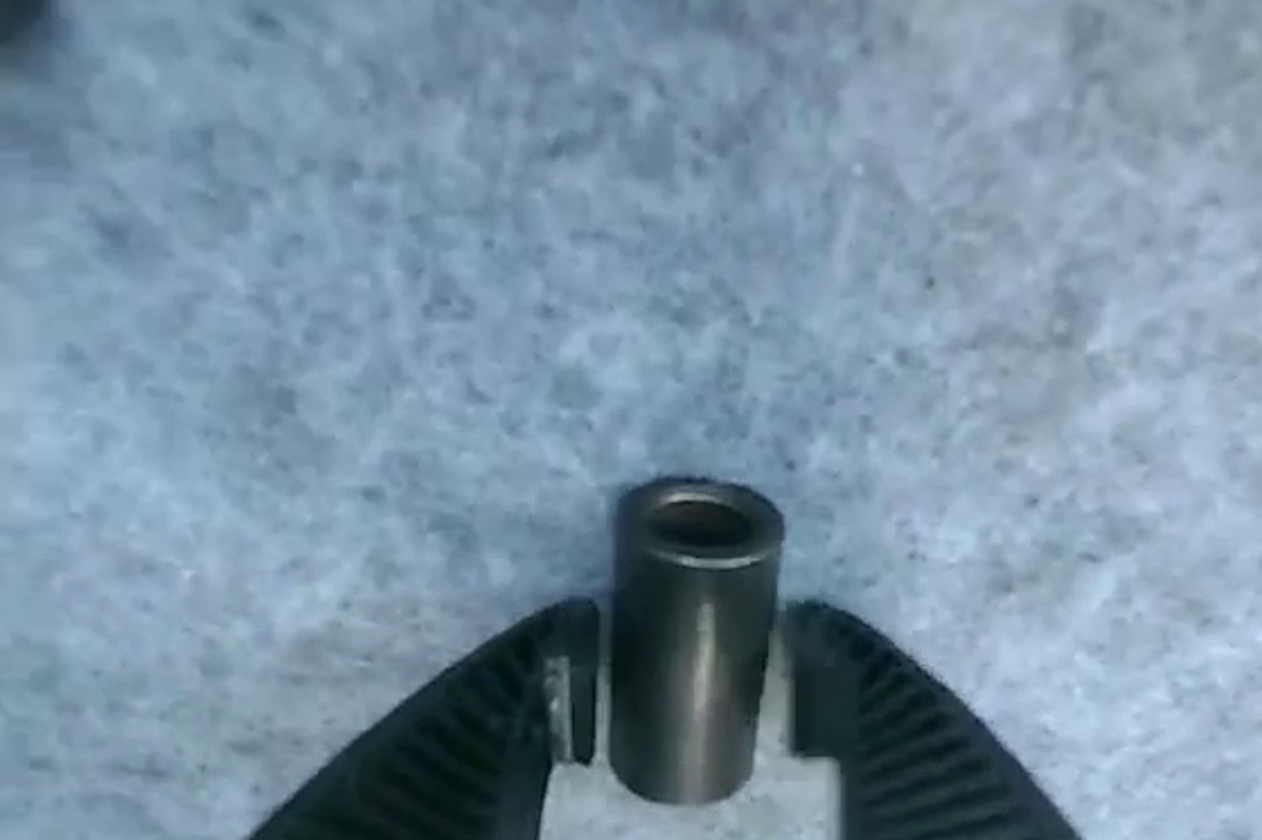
Query: Looking at the picture, what's the actual width of the dark sleeve? Reply in plain English.
Result: Side to side, the width of the dark sleeve is about 0.7 inches.
Query: Before I go further, how long is the dark sleeve? Reply in plain English.
Result: Based on the photo, the length of the dark sleeve is estimated at 1.5 inches.
Query: I want to know how far the dark sleeve is from the camera. Reply in plain English.
Result: The depth of the dark sleeve is 4.1 inches.
